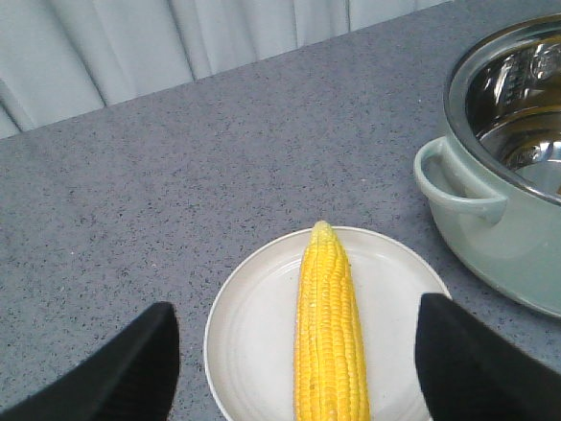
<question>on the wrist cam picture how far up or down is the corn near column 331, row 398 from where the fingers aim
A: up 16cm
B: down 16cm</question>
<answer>B</answer>
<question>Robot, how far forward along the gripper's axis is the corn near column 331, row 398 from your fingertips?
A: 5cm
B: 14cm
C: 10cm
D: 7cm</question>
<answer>B</answer>
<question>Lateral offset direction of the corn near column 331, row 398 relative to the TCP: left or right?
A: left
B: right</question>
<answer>B</answer>
